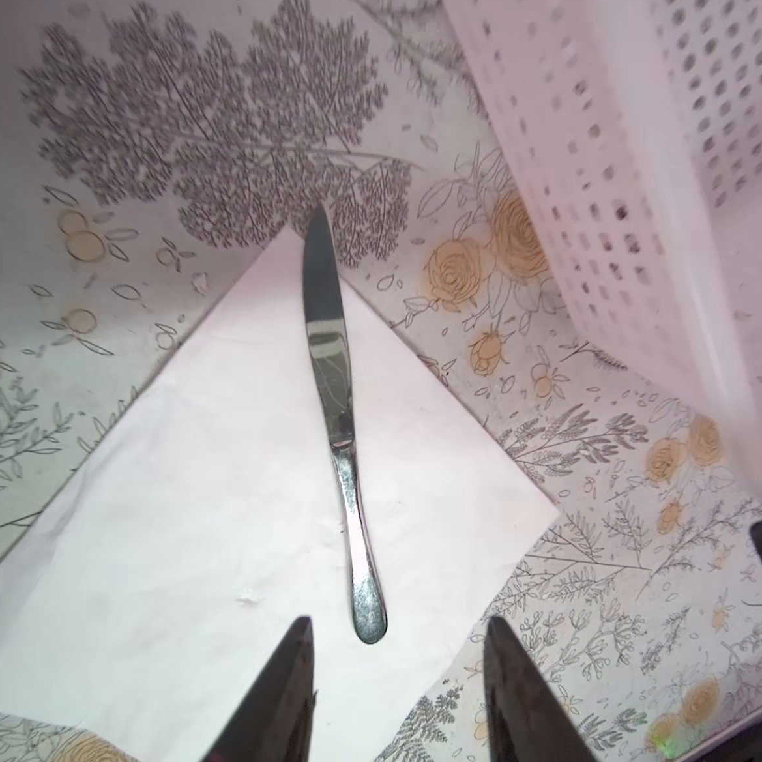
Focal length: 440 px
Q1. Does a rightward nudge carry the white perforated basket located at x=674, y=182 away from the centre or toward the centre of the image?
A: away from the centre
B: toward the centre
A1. A: away from the centre

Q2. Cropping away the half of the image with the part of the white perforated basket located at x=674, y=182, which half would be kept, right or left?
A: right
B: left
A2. B: left

